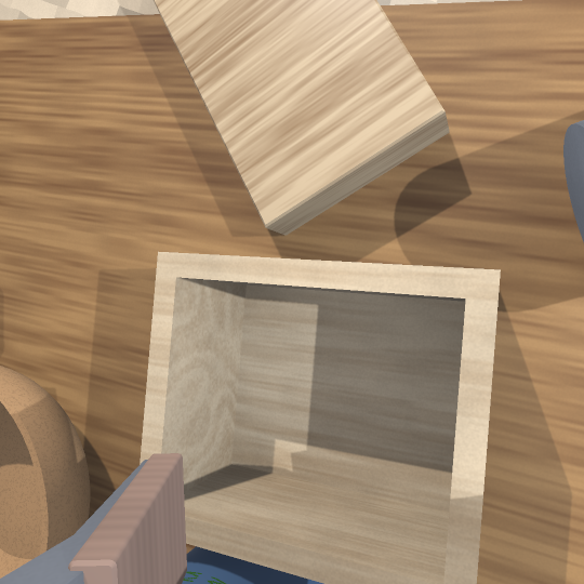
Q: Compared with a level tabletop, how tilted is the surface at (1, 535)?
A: around 0 degrees
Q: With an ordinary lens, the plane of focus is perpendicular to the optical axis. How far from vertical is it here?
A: around 67 degrees
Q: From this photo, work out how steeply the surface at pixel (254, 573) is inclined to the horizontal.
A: around 90 degrees
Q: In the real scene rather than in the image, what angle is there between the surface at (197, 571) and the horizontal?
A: around 90 degrees
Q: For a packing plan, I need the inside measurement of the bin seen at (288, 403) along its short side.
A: around 7.5 cm
